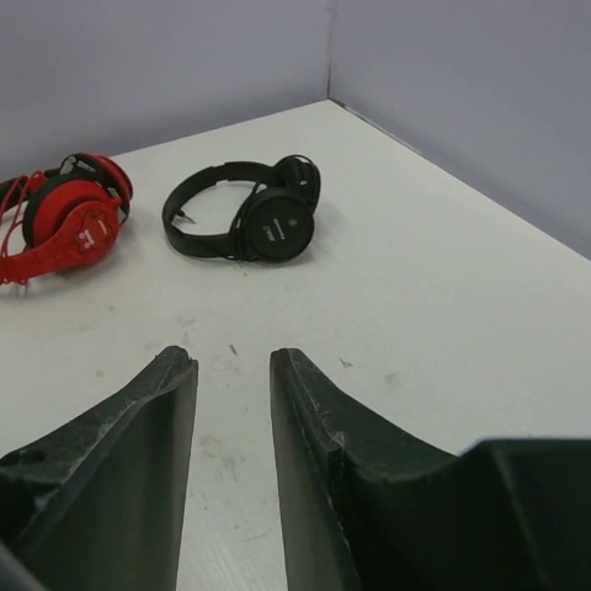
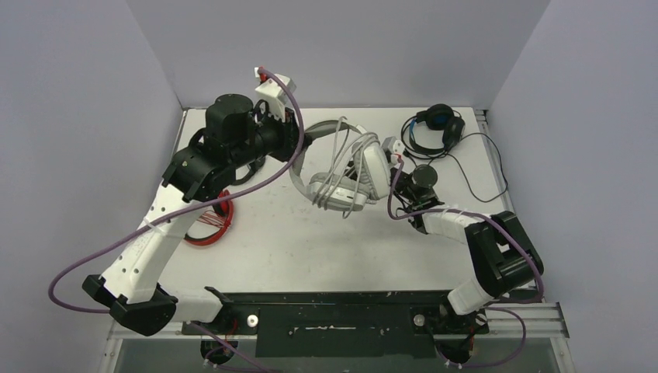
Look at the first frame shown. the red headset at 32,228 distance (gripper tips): 393 millimetres
